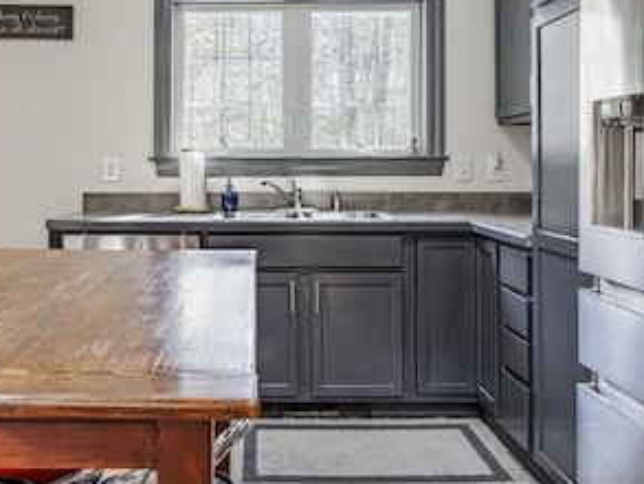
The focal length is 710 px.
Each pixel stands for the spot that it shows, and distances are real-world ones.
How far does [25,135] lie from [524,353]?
8.70ft

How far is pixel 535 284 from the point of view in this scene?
2.56m

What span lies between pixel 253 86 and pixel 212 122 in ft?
0.97

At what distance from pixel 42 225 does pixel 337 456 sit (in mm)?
1958

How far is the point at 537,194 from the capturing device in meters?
2.49

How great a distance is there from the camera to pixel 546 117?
7.87ft

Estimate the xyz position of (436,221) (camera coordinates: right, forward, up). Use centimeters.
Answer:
(51, 331, 11)

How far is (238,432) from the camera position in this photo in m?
1.52

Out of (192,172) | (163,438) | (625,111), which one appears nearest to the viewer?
(163,438)

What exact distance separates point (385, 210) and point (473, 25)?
108 centimetres

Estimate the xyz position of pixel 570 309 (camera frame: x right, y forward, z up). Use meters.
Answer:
(0.75, 2.30, -0.19)

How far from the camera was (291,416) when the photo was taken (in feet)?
11.0

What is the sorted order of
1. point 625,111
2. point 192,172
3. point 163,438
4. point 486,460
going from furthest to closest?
1. point 192,172
2. point 486,460
3. point 625,111
4. point 163,438

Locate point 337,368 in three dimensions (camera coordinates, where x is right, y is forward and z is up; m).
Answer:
(0.06, 3.29, -0.55)

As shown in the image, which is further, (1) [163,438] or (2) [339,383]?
(2) [339,383]

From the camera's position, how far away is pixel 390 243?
3253mm

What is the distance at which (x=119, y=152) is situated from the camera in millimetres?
3694

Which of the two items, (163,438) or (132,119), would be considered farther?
(132,119)

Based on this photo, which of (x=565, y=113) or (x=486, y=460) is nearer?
(x=565, y=113)

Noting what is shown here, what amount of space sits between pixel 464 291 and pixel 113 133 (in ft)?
6.39

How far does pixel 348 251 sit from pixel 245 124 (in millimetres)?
1030

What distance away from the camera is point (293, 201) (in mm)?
3745

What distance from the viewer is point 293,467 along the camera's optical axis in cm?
281
